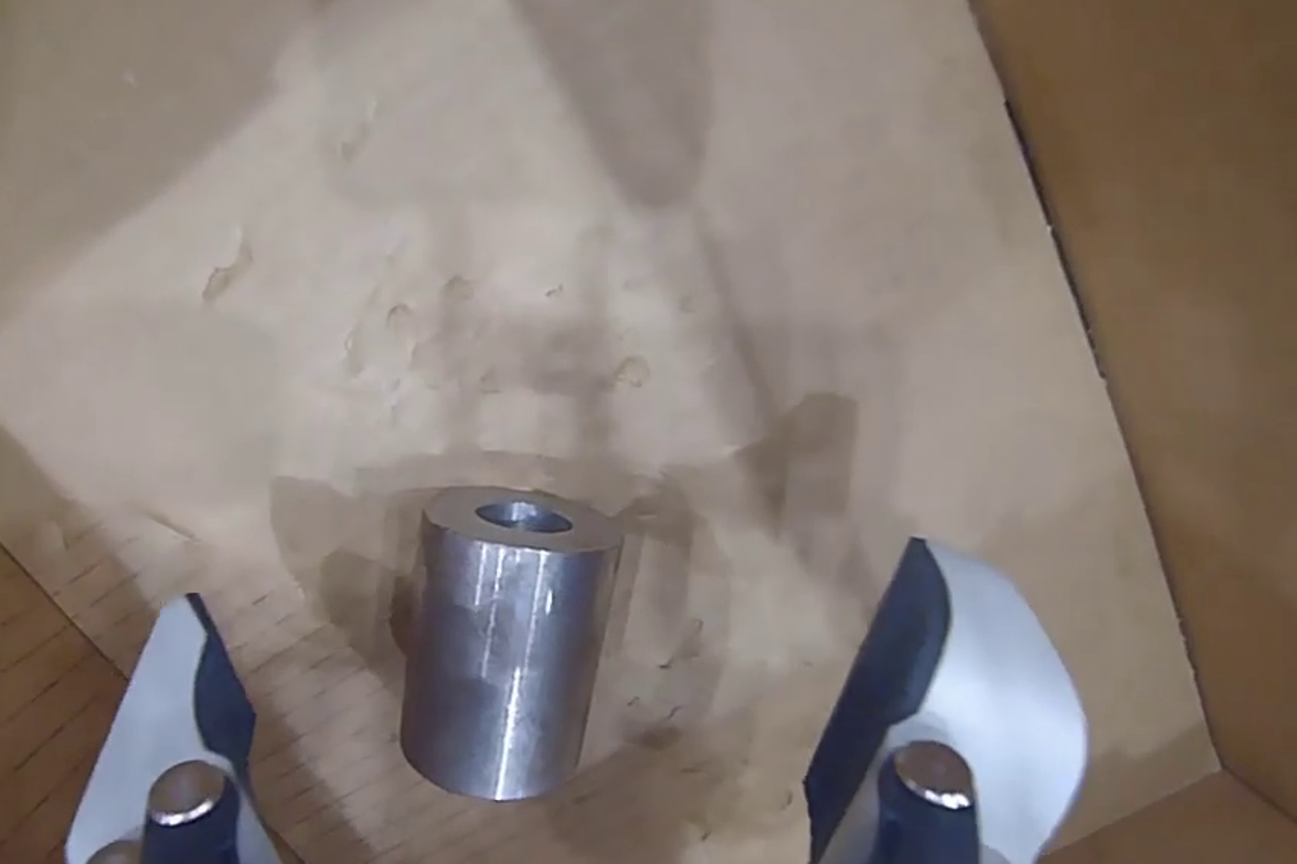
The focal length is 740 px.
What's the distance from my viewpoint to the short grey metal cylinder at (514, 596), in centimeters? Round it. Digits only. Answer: 12
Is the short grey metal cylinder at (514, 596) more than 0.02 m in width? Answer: Yes.
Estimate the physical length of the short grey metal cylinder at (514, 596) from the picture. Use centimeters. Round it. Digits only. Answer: 6
